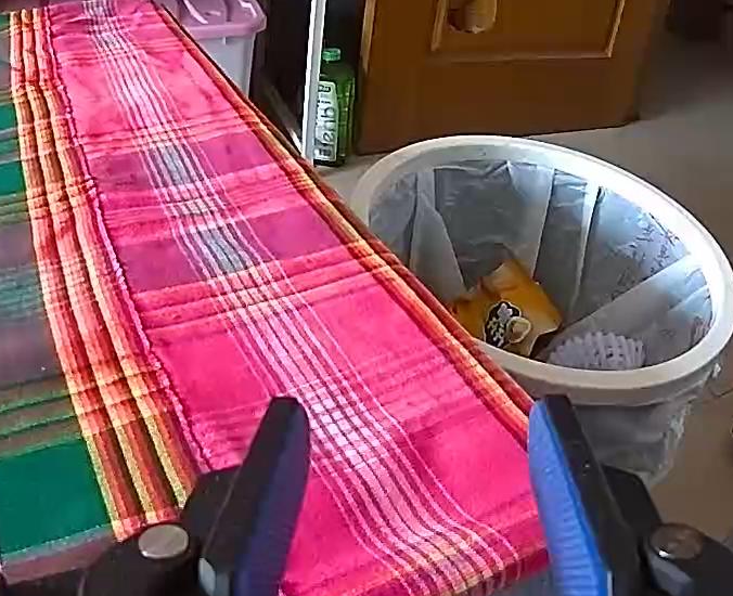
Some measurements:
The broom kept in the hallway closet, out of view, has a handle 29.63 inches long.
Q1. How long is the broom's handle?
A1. The broom's handle is 29.63 inches long.

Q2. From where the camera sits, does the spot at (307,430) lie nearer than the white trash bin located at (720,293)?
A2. Yes

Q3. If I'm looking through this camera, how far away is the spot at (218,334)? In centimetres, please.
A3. 23.9 centimetres from the camera.

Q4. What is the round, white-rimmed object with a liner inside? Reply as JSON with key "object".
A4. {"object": "trash bin"}

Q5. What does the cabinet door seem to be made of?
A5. Brown wood

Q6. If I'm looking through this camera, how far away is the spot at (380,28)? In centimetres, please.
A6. That's 119.2 centimetres.

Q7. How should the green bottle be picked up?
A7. Grip its sides, keep it upright

